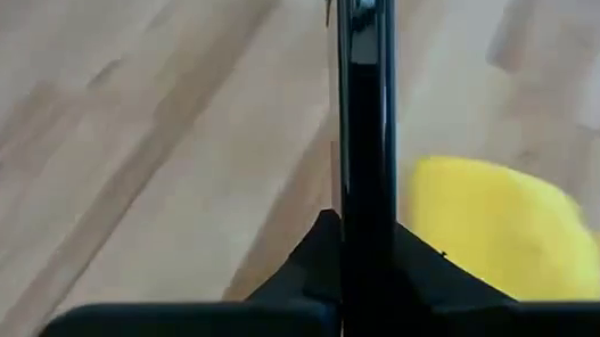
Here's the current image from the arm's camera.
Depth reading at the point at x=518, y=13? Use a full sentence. By my estimate, the point at x=518, y=13 is 29.4 centimetres from the camera.
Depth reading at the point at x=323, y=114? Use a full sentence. By my estimate, the point at x=323, y=114 is 24.7 centimetres from the camera.
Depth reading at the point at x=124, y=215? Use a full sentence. By my estimate, the point at x=124, y=215 is 21.5 centimetres from the camera.
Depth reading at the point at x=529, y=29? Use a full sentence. By my estimate, the point at x=529, y=29 is 29.1 centimetres from the camera.
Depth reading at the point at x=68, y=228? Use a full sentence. By my estimate, the point at x=68, y=228 is 21.0 centimetres from the camera.
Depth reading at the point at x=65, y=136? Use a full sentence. By my estimate, the point at x=65, y=136 is 22.2 centimetres from the camera.
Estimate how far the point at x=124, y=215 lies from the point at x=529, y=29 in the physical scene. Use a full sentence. The actual distance between the point at x=529, y=29 and the point at x=124, y=215 is close to 33.2 centimetres.
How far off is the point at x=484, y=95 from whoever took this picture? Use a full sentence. In camera coordinates, the point at x=484, y=95 has a depth of 26.9 centimetres.
